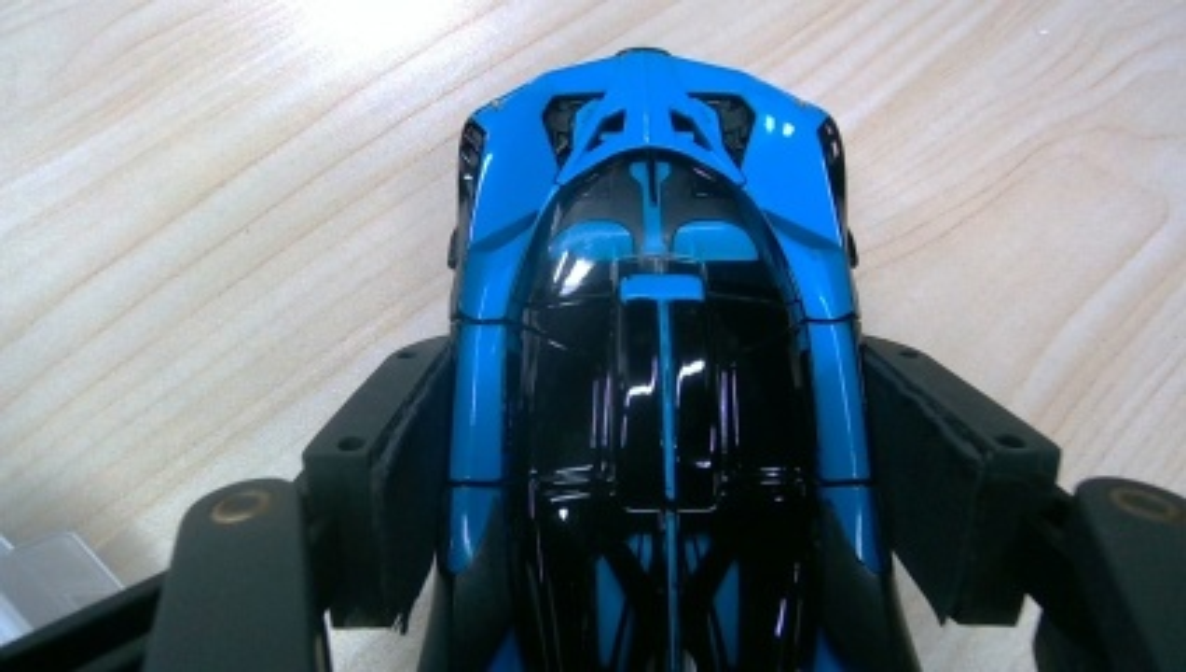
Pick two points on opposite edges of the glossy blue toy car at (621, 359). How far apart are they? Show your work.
Actual span ≈ 5.5 cm
Edges: (457, 359), (857, 359)
Apparent span = 857 − 457 = 400 px
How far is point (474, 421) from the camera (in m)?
0.081
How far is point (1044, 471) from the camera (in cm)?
6.3
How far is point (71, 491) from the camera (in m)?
0.108
